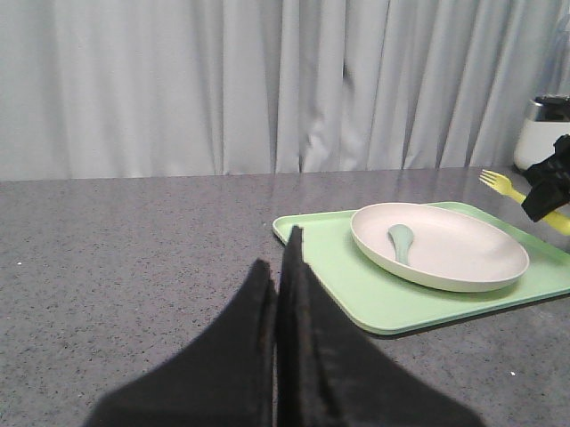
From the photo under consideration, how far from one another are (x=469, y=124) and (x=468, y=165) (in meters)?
0.107

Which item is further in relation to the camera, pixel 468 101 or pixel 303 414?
pixel 468 101

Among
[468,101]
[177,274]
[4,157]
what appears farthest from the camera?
[468,101]

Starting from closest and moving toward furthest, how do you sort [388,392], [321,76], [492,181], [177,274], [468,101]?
[388,392] < [177,274] < [492,181] < [321,76] < [468,101]

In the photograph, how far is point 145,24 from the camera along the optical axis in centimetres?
70.9

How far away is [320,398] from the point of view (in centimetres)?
6.6

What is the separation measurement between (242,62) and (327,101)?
0.635 ft

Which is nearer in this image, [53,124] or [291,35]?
[53,124]

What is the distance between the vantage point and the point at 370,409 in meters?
0.058

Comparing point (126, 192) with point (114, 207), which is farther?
point (126, 192)

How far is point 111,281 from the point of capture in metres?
0.478

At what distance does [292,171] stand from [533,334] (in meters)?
0.550

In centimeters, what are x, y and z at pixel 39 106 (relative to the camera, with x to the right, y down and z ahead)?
(-39.2, -14.0, 70.2)

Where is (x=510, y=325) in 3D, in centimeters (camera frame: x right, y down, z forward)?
(23.8, 13.9, 46.6)

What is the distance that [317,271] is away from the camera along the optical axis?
0.526 metres

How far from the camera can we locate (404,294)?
1.634 feet

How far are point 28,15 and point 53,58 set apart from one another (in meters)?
0.066

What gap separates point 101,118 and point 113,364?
1.618ft

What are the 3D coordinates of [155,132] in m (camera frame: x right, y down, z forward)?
(-0.233, -0.110, 0.781)

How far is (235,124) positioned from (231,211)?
20.5 cm

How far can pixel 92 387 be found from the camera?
1.117ft

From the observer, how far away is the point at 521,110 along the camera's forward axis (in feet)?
3.463

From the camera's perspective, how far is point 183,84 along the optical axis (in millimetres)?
763
